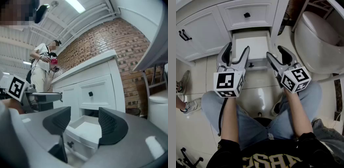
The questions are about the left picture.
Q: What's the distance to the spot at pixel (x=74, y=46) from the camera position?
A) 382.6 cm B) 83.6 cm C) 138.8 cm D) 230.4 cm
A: C
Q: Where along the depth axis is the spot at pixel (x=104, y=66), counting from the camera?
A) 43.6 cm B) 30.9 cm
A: B
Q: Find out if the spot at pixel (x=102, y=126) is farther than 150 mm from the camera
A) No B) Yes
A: A
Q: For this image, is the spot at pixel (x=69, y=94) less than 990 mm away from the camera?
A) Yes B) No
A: A
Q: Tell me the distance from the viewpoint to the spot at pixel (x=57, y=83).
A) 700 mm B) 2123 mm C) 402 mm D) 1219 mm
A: A
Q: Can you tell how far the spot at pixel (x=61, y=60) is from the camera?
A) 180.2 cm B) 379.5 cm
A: A
